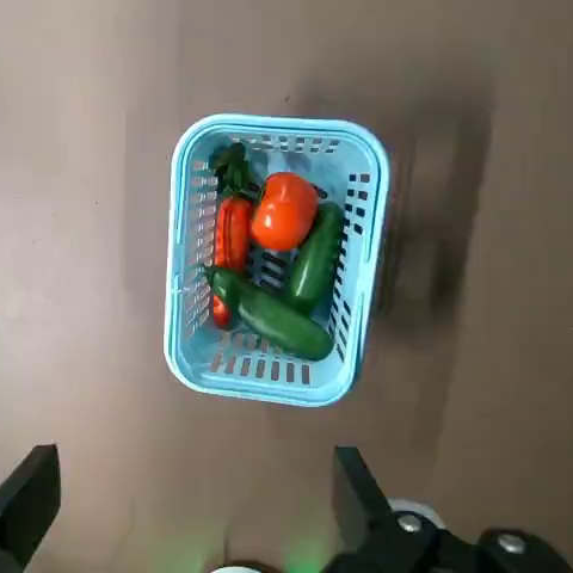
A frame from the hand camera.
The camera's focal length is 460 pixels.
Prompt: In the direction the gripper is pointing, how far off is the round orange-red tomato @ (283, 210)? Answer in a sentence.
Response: The forward offset of the round orange-red tomato @ (283, 210) from the gripper's fingertips along the approach axis is 0.358 meters.

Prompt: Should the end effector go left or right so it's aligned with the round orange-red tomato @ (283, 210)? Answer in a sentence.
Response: In this image, the round orange-red tomato @ (283, 210) sits on the gripper's right.

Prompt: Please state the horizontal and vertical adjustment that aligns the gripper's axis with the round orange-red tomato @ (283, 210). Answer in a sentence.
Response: It's 0.071 meters to the right and 0.098 meters up in the gripper's frame.

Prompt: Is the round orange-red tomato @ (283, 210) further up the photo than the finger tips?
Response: Yes.

